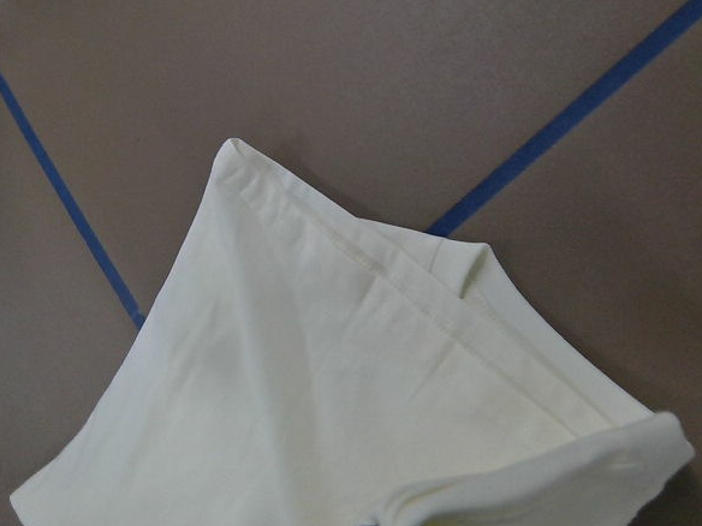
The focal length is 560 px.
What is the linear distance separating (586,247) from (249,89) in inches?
8.57

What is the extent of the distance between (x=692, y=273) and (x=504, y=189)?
0.301ft

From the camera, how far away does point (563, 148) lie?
0.27 meters

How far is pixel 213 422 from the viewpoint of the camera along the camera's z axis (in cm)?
33.9

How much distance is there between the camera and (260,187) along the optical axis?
0.33 m

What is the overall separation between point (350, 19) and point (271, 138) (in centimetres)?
8.3

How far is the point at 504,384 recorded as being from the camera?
0.27 metres

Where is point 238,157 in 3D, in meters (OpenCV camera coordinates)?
(-0.069, -0.065, 0.342)

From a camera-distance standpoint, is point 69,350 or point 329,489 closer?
point 329,489

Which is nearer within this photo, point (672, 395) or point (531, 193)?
point (672, 395)

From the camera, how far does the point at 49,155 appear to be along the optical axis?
41.2 centimetres

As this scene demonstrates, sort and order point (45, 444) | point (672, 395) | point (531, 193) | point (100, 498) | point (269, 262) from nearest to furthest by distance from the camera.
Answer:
point (672, 395) < point (531, 193) < point (269, 262) < point (100, 498) < point (45, 444)

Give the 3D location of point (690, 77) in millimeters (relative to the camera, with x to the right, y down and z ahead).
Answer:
(155, -85, 254)

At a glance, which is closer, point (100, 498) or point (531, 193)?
point (531, 193)

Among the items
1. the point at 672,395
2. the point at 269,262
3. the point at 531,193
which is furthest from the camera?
the point at 269,262

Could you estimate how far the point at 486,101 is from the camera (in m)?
0.29

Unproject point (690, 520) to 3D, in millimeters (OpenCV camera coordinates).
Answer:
(147, 112, 242)

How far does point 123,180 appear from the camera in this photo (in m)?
0.38

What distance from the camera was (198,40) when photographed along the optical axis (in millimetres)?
365

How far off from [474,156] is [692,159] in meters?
0.10

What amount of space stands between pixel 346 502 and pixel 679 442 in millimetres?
167

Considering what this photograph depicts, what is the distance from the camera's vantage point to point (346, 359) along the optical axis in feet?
1.00

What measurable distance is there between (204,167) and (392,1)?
0.497ft
